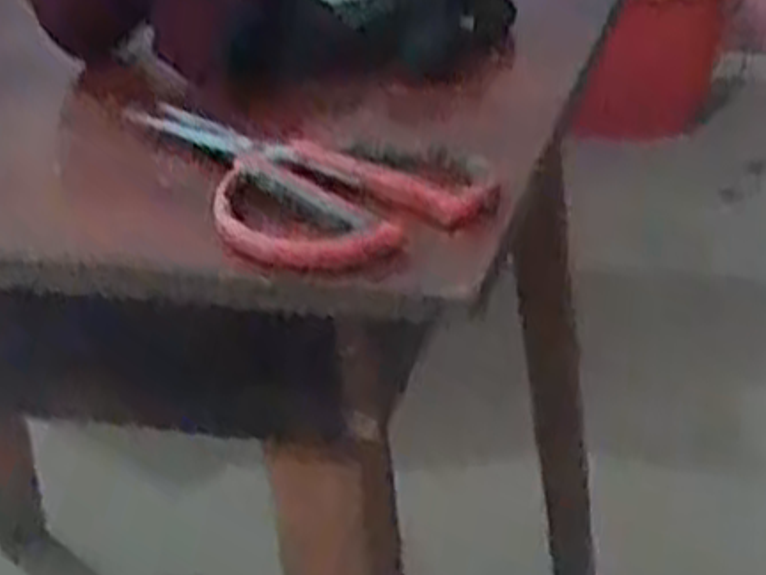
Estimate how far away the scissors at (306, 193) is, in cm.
53.1
